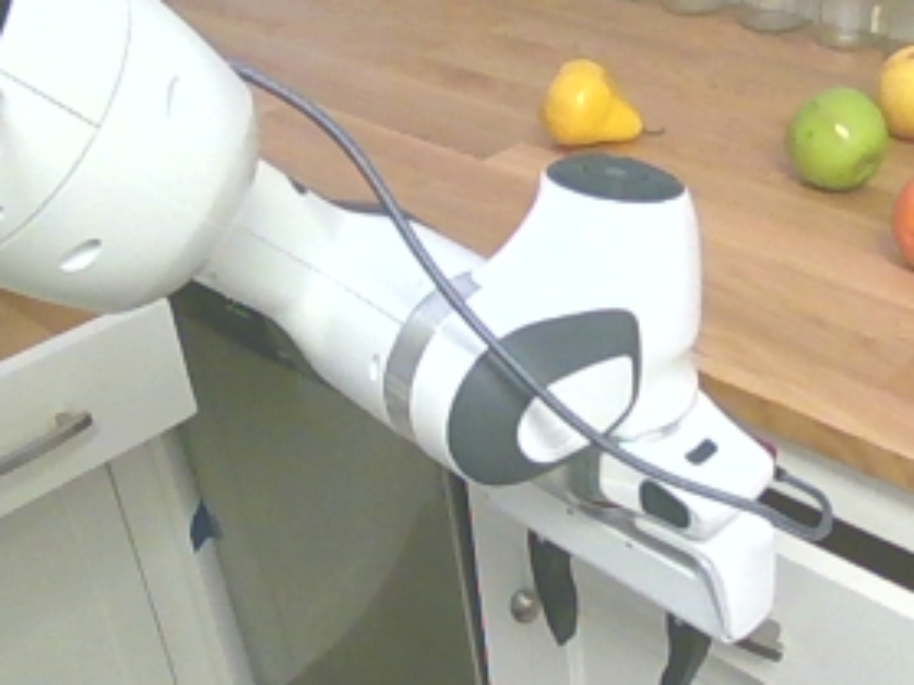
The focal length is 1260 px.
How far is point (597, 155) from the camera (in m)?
0.620
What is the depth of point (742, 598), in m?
0.666
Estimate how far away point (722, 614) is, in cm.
67.6
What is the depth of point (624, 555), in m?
0.720
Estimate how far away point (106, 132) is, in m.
0.363
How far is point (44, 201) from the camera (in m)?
0.367
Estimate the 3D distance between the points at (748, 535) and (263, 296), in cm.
27.3
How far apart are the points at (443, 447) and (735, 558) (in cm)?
17.7
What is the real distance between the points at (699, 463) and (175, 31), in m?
0.356
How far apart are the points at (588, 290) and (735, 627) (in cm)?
21.3
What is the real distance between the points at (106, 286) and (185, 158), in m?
0.048
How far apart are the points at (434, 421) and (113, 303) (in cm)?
18.1
